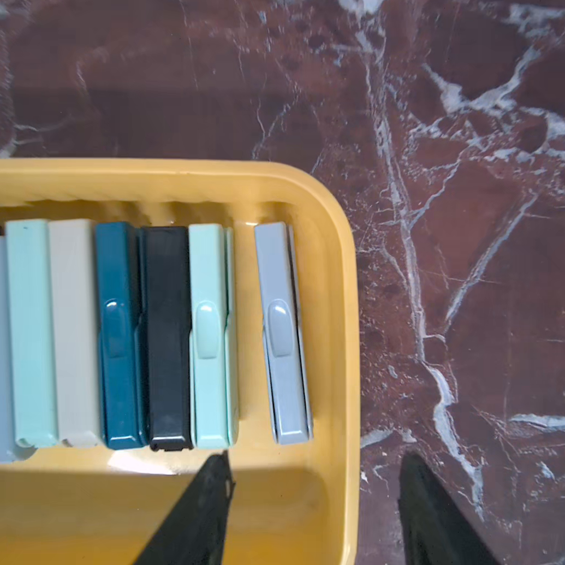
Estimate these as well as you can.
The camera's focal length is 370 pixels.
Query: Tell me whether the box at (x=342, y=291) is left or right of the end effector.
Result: Right
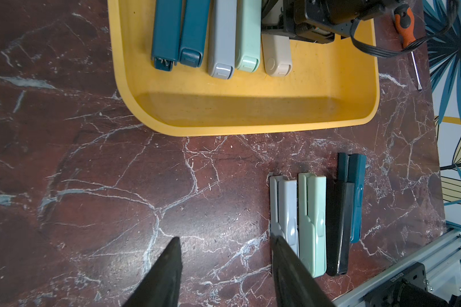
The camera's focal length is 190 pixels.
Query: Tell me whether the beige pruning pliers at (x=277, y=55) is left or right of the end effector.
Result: Right
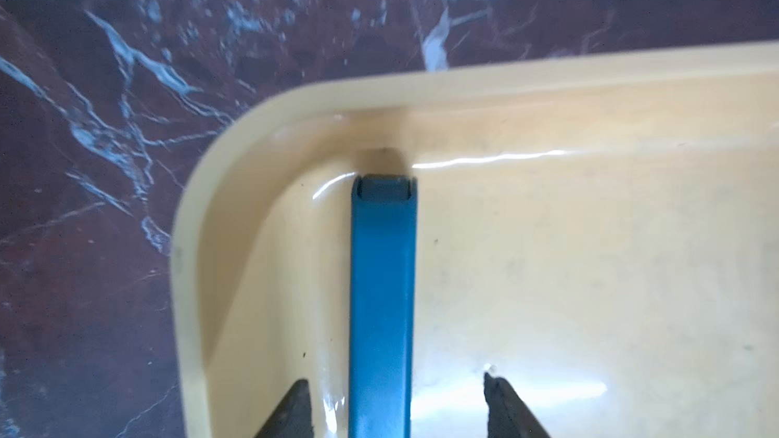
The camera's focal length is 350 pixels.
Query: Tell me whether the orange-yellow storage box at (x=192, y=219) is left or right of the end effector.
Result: Left
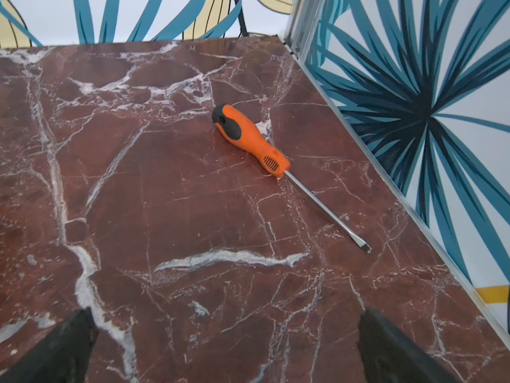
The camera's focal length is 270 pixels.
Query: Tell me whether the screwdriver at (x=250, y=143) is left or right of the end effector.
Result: Right
